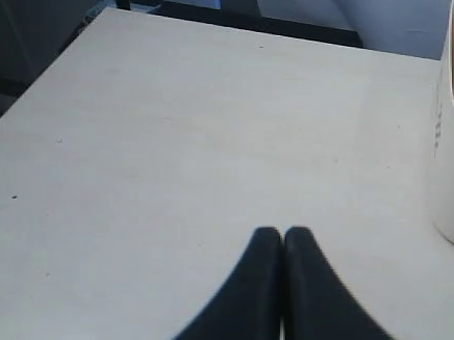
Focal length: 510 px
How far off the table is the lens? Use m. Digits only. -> 0.408
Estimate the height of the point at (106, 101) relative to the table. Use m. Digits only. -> 0.000
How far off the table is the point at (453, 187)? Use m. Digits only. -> 0.077
